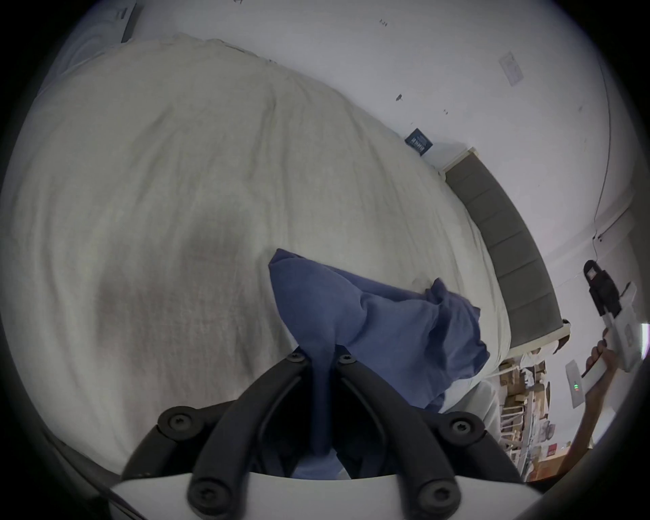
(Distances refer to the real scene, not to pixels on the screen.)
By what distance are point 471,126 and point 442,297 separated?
1.32m

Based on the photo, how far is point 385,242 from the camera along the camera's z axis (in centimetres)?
26.4

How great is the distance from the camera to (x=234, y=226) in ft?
0.46

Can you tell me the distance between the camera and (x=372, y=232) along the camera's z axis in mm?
253

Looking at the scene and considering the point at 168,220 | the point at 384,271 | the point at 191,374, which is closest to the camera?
the point at 191,374

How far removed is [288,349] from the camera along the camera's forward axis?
12.7cm

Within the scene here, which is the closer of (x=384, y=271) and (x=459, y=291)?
(x=384, y=271)

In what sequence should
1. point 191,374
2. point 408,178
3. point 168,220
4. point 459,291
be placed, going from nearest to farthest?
point 191,374 → point 168,220 → point 459,291 → point 408,178

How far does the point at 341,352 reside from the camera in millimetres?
100

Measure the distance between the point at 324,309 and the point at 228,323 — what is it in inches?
2.49

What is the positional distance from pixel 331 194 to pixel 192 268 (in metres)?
0.18

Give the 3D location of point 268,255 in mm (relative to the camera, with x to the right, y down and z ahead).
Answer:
(-45, -4, 149)

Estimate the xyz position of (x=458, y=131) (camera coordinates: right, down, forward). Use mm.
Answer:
(855, -835, 857)

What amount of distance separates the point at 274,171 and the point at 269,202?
0.05 meters

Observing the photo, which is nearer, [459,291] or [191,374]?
[191,374]

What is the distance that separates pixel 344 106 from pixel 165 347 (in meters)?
0.77

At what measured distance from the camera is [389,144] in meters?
0.57

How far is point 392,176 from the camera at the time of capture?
1.320 feet

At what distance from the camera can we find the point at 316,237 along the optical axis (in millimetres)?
187

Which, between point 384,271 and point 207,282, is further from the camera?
point 384,271

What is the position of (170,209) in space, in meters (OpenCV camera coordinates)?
(-0.118, -0.039, 0.113)

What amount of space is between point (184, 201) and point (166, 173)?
0.04 meters

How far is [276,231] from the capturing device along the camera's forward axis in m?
0.16
